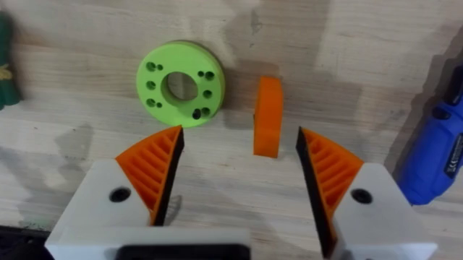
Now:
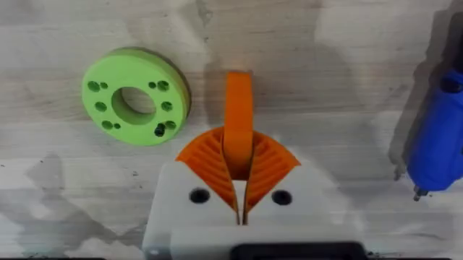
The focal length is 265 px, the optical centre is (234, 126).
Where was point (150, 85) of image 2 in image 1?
[199, 74]
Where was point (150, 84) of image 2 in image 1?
[199, 72]
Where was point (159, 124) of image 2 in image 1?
[196, 109]
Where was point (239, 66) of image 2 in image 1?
[273, 72]
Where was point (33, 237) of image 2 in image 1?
[37, 207]
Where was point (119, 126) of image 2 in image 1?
[160, 106]
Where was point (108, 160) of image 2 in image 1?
[136, 138]
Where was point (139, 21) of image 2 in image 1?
[201, 20]
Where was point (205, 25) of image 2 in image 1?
[254, 33]
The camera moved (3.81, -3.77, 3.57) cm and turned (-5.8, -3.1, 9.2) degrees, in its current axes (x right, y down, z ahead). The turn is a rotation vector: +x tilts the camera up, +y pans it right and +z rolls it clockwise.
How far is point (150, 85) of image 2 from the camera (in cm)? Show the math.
Match in image 1: (199, 74)
Lens distortion: small
Without the rotation = (199, 74) rotated by (5.8, 3.1, -9.2) degrees = (203, 51)
Parallax in x = 203 − 150 = 53 px
Pixels from centre = 203 − 234 = -31 px
Depth = (focal length × move right − pixels from centre × move ahead) / parallax = (265 × 3.81 − (-31) × 3.57) / 53 = (1009.65 − (-110.67)) / 53 = 1120.32 / 53 = 21.1 cm
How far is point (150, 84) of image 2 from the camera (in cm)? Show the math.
Match in image 1: (199, 72)
Lens distortion: small
Without the rotation = (199, 72) rotated by (5.8, 3.1, -9.2) degrees = (202, 49)
Parallax in x = 202 − 150 = 52 px
Pixels from centre = 202 − 234 = -32 px
Depth = (focal length × move right − pixels from centre × move ahead) / parallax = (265 × 3.81 − (-32) × 3.57) / 52 = (1009.65 − (-114.24)) / 52 = 1123.89 / 52 = 21.6 cm
